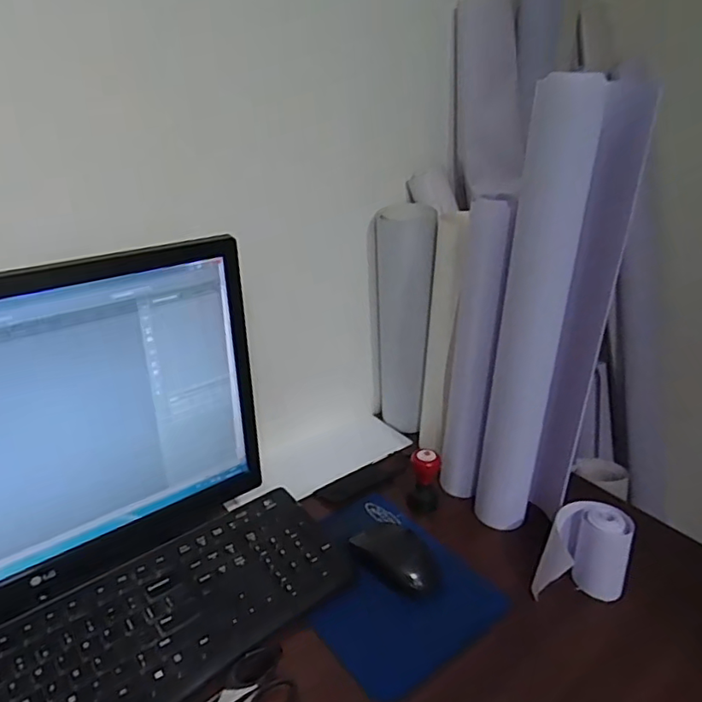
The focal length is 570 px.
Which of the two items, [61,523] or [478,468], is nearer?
[61,523]

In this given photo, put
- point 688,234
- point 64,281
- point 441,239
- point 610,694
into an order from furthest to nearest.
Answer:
point 688,234, point 441,239, point 610,694, point 64,281

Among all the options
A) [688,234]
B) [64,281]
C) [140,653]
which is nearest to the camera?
[64,281]

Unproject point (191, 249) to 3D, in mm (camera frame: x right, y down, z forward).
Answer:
(-142, -90, 507)

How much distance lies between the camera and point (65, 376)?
0.460m

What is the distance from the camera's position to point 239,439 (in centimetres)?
59.4

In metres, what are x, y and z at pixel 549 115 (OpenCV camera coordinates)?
(0.179, -0.212, 0.512)

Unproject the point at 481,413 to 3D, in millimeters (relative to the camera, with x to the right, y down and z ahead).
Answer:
(156, 75, 679)

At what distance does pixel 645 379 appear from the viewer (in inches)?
37.47

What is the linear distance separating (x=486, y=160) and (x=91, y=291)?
1.806 feet

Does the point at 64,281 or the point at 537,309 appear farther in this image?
the point at 537,309

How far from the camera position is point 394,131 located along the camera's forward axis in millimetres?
751

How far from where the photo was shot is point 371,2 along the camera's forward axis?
688 millimetres

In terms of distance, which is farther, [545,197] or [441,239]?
[441,239]

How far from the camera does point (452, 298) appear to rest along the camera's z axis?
70.8cm

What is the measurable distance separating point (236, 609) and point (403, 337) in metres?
0.408

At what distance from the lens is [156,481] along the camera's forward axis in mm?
543

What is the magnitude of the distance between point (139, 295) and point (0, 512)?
206 millimetres

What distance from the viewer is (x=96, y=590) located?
54.7 centimetres

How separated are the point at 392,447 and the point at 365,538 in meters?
0.240

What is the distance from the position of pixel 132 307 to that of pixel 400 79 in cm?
47.0

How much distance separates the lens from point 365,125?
75.7 cm

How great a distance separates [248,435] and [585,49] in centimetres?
76.7
